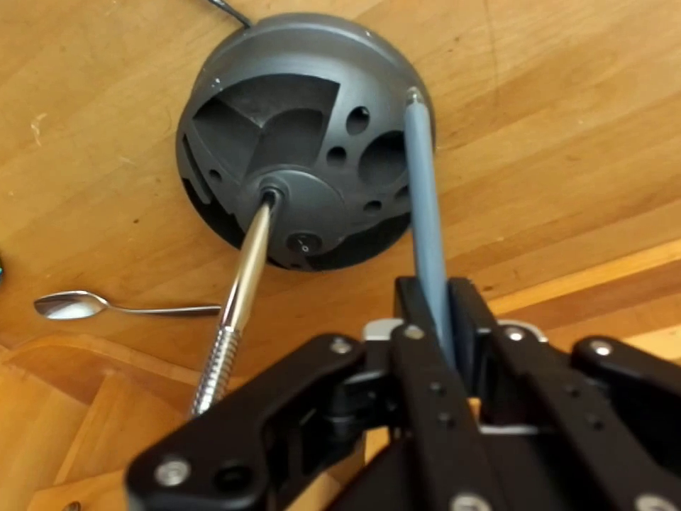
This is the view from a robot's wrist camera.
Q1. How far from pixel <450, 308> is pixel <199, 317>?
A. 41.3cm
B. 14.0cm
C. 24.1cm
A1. A

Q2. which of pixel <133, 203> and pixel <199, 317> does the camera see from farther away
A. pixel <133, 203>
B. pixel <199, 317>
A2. B

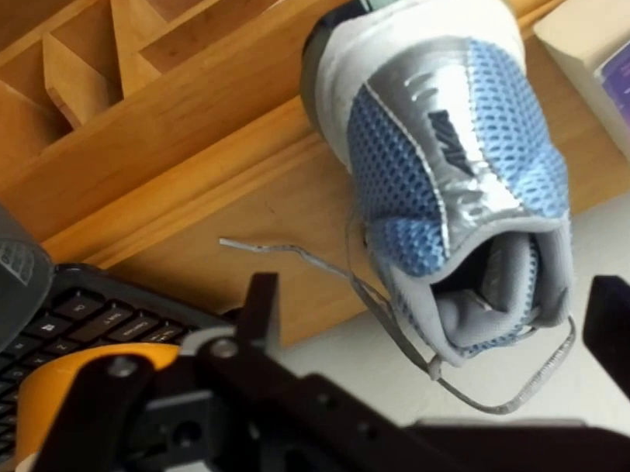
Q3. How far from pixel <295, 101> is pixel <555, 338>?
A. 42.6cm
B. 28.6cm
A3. B

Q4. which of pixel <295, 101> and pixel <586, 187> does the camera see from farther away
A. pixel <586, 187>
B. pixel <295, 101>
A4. A

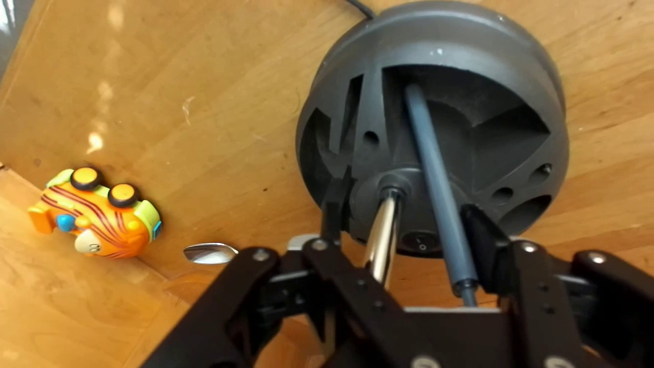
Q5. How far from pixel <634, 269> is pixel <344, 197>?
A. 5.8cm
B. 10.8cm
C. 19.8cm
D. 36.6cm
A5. B

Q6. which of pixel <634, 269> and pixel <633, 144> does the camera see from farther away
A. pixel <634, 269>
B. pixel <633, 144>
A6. B

